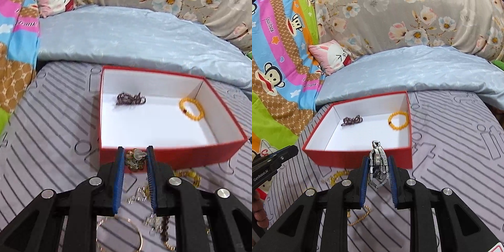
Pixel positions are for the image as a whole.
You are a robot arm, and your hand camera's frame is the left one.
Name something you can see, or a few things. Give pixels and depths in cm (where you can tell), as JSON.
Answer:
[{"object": "ring", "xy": [120, 239]}, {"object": "red box", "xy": [186, 155], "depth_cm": 19.6}, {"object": "orange bead bracelet", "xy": [192, 109]}, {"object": "blue blanket", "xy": [135, 37], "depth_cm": 52.2}, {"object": "dark bead bracelet", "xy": [131, 98]}]

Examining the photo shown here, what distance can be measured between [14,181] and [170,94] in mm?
344

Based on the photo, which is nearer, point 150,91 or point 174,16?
point 150,91

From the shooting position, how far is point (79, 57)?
1.268 feet

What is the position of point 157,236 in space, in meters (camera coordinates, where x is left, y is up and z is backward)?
(-0.037, -0.141, -0.164)

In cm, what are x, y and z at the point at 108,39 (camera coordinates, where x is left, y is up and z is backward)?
(6.2, 27.8, -46.2)

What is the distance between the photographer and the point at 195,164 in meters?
0.228

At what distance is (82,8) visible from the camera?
811 millimetres

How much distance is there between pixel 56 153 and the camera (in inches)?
8.64

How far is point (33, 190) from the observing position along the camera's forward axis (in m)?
0.175

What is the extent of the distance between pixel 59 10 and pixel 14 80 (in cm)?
65.3

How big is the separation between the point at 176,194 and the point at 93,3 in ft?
4.022

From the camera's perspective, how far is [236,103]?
1.266ft

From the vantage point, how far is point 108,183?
0.085 m

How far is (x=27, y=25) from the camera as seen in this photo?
1.272ft

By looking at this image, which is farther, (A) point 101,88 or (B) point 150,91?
(B) point 150,91

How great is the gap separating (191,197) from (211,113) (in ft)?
0.939

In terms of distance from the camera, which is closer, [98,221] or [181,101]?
[98,221]
